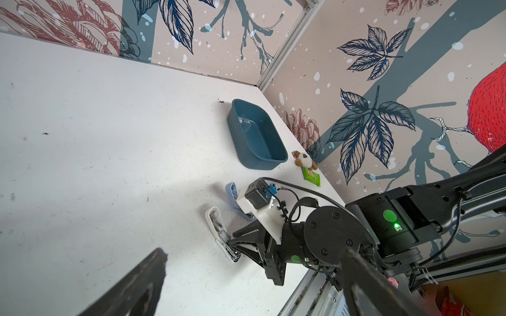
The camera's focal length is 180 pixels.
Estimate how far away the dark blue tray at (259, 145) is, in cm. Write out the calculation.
True size: about 25.3 cm
Edge pixels: (235, 99), (270, 169)
Size in pixels = sqrt((270 - 235)^2 + (169 - 99)^2) = 78 px
Distance = focal length * true size / size in pixels = 180 * 25.3 / 78 = 58.4 cm
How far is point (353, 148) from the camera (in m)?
0.734
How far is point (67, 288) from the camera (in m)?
0.217
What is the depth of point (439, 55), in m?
0.531
